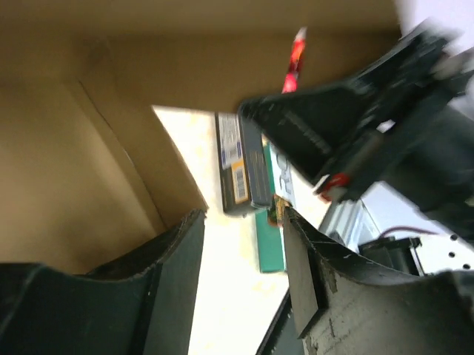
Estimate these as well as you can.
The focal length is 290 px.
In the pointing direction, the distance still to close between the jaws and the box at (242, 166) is 7 inches.
